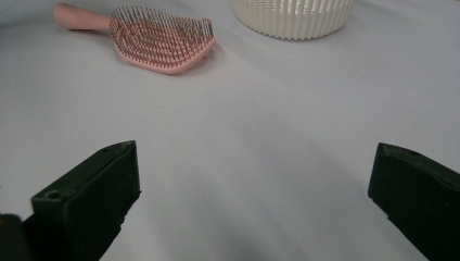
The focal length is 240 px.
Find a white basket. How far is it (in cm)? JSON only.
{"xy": [286, 19], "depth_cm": 24.3}
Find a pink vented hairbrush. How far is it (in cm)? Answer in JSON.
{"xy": [163, 40], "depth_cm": 25.7}
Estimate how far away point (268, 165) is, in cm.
16.7
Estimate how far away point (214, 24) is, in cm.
29.4
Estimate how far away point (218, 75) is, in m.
0.232
